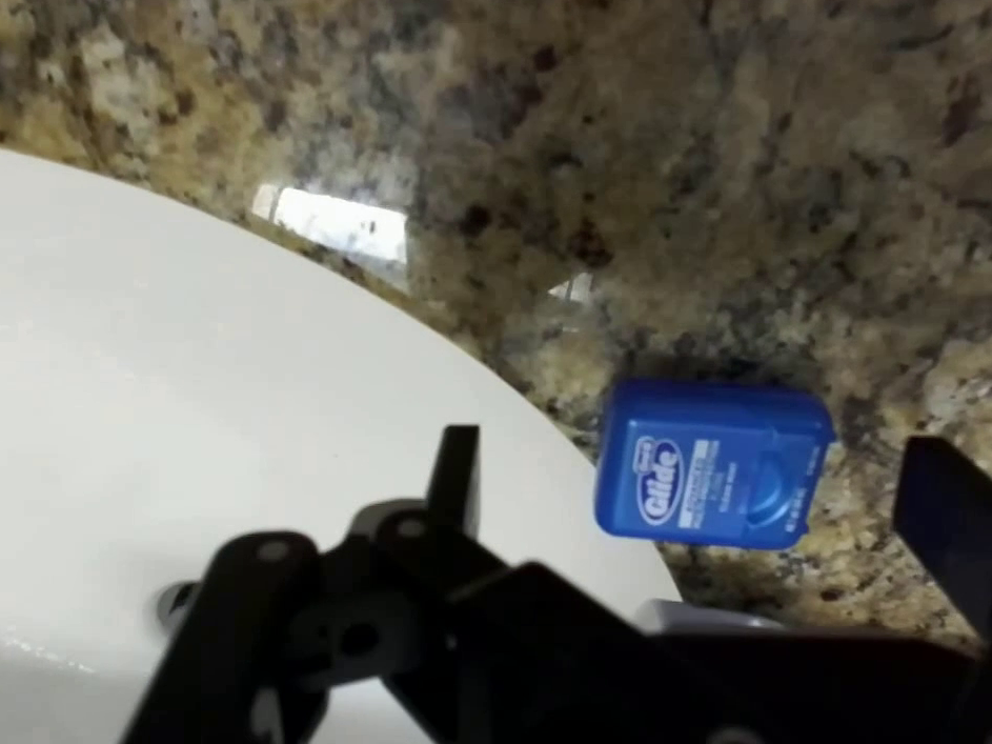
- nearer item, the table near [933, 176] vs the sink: The table.
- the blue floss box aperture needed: 5.0 cm.
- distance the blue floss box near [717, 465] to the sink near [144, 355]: 14.1 cm.
